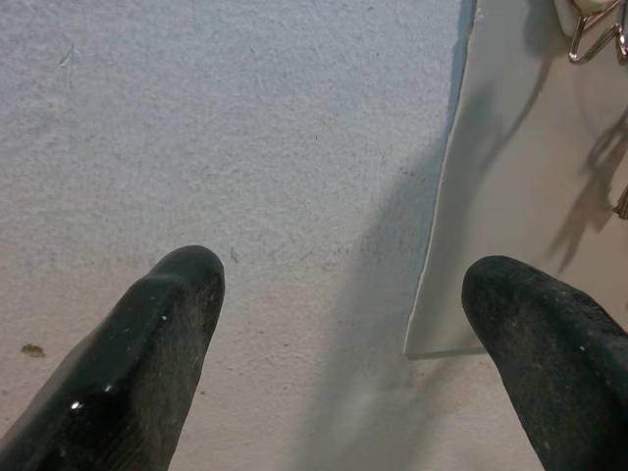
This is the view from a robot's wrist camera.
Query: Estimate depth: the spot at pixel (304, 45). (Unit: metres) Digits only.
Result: 0.159
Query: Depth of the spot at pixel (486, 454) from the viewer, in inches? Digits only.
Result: 11.8
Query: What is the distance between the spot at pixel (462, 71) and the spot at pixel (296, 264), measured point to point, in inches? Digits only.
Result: 4.7
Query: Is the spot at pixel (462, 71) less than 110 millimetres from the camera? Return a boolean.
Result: false
